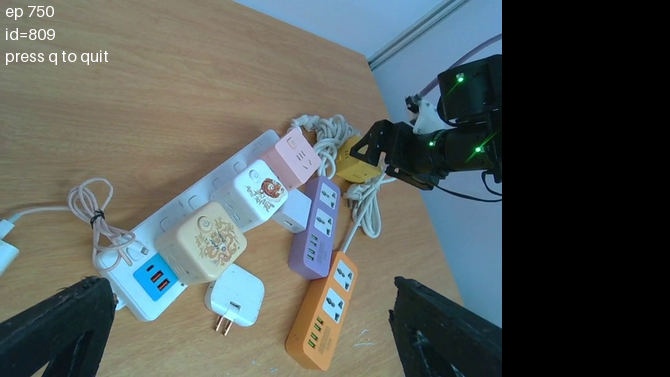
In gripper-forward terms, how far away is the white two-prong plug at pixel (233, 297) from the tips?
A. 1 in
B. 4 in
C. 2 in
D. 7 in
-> D
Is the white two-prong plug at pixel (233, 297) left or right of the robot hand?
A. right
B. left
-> B
